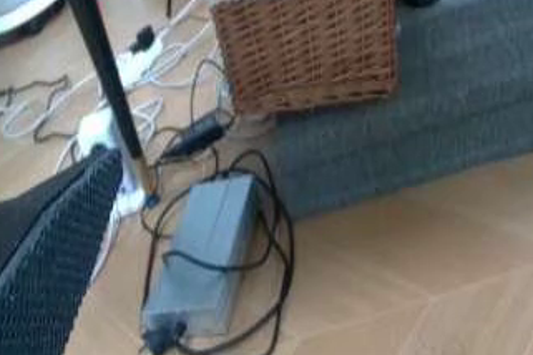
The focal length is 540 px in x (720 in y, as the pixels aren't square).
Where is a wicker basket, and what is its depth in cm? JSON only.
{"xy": [308, 40], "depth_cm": 89.3}
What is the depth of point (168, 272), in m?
0.906
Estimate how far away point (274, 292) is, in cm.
87.0
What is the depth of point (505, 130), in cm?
89.4
